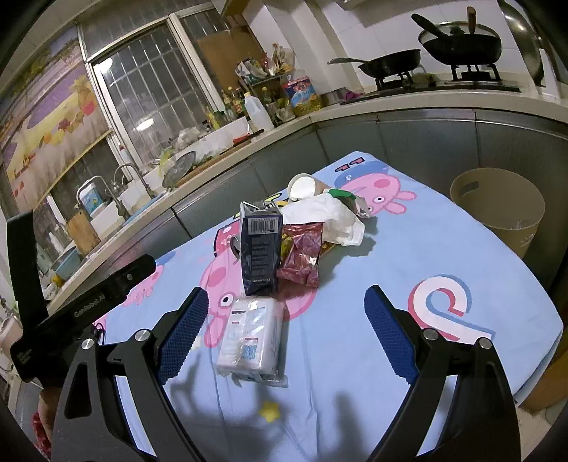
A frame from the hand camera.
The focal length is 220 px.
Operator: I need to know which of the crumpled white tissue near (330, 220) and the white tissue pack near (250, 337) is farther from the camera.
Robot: Between the crumpled white tissue near (330, 220) and the white tissue pack near (250, 337), the more distant from the lens is the crumpled white tissue.
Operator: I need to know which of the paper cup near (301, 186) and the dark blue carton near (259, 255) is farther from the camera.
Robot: Between the paper cup near (301, 186) and the dark blue carton near (259, 255), the more distant from the lens is the paper cup.
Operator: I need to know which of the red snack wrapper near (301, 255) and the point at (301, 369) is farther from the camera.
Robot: Between the red snack wrapper near (301, 255) and the point at (301, 369), the more distant from the lens is the red snack wrapper near (301, 255).
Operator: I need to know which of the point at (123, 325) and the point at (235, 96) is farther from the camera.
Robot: Between the point at (123, 325) and the point at (235, 96), the more distant from the lens is the point at (235, 96).
